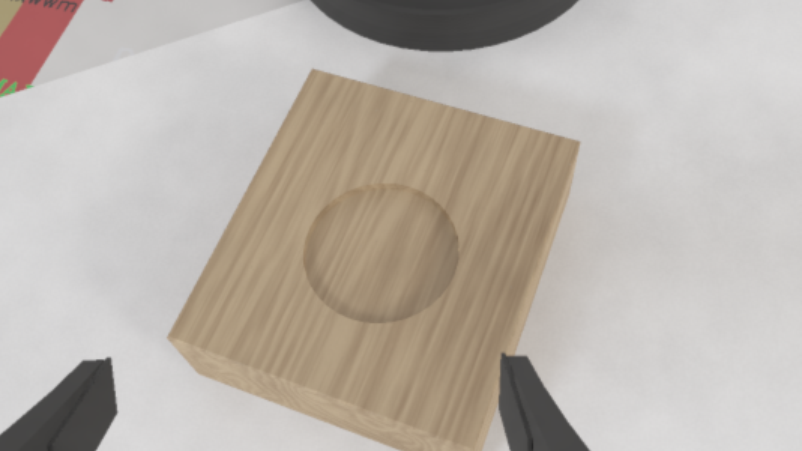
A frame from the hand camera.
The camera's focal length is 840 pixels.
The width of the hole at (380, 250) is 4.3 cm.
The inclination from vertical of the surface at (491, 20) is 1°.
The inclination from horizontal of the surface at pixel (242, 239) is 0°.
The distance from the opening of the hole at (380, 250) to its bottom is 0.3 cm.
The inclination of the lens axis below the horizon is 61°.
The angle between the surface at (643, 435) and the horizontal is 0°.
